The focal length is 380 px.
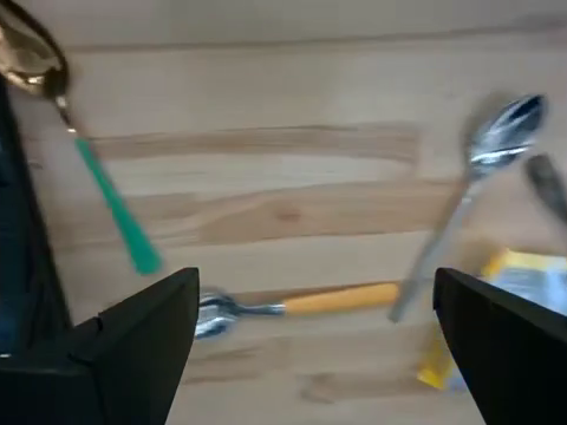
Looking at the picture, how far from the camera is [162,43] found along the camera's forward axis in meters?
0.248

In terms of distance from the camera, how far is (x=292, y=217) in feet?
0.965

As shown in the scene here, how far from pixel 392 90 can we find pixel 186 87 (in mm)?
142

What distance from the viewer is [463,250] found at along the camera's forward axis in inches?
12.30

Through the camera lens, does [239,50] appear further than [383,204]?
No

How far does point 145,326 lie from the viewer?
0.073 meters

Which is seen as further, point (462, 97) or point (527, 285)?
point (527, 285)

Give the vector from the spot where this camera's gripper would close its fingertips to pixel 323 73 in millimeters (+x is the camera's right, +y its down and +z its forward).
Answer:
(16, -115, 151)

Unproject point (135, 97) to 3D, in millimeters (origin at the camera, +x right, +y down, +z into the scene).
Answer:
(-100, -78, 258)

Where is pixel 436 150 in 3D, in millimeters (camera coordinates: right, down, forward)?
(114, -46, 283)

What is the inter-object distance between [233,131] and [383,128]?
0.107 m

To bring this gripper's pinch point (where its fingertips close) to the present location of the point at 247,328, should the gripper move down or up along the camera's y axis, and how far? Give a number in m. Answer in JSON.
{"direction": "down", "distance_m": 0.079}

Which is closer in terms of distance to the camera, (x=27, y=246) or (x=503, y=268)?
(x=27, y=246)

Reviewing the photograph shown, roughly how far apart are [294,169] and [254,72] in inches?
2.85

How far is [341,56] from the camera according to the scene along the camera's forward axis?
0.844ft

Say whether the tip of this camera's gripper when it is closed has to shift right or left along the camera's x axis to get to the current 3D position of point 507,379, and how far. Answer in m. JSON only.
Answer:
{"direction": "right", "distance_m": 0.035}

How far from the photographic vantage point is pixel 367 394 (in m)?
0.357

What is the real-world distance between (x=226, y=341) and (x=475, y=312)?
274 mm

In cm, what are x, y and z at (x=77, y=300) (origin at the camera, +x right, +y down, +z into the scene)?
(-16.6, 7.1, 30.7)

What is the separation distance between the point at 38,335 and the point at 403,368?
29.9 centimetres

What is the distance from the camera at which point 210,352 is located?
0.331 meters

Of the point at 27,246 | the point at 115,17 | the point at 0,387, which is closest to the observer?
the point at 0,387

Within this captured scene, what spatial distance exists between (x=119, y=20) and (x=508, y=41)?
0.259 meters

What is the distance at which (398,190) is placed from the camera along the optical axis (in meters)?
0.292

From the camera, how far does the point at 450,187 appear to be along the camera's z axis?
293 mm

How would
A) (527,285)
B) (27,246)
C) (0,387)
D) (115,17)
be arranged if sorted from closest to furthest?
(0,387), (115,17), (27,246), (527,285)

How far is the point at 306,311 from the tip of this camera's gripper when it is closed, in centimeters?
21.8
